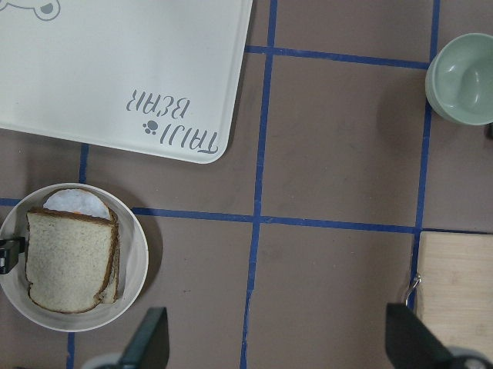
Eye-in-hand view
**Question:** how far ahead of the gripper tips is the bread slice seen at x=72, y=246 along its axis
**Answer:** 11.5 in

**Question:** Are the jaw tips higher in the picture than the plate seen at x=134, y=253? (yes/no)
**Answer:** No

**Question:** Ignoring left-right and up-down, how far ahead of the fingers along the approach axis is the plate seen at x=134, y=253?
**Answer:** 13.1 in

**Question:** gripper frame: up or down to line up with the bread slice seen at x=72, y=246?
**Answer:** Down

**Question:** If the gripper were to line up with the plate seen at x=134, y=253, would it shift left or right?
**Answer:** Left

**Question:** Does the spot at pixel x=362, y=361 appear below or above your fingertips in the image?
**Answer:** Below

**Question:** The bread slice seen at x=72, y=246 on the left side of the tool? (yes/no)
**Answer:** Yes

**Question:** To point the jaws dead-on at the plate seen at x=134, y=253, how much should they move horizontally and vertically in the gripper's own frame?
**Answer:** Left: 6.8 in, down: 3.0 in

